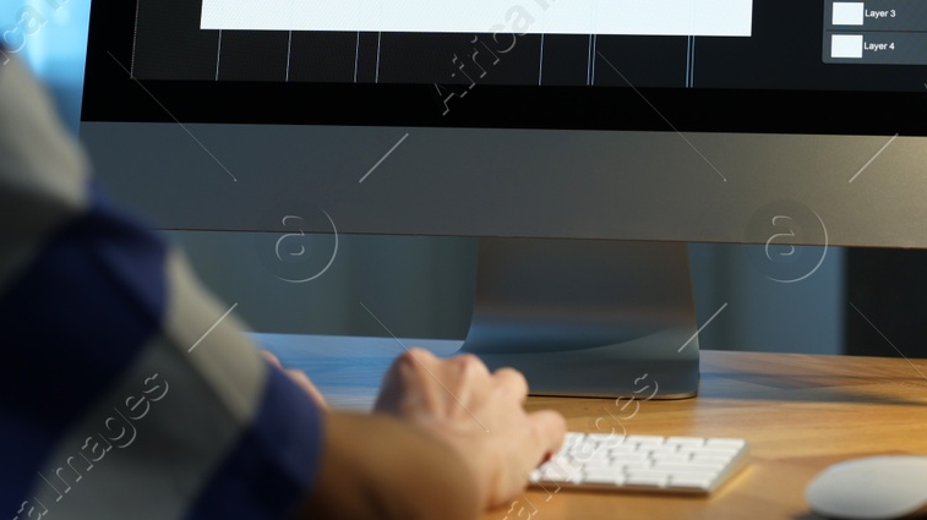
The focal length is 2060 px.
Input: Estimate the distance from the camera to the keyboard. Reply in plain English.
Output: The range from the camera to the keyboard is 1.15 m.
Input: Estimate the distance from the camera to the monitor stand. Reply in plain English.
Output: The range from the camera to the monitor stand is 1.45 m.
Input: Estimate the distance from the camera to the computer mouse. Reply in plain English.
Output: The range from the camera to the computer mouse is 1.05 m.
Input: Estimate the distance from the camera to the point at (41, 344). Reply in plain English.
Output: The range from the camera to the point at (41, 344) is 0.78 m.
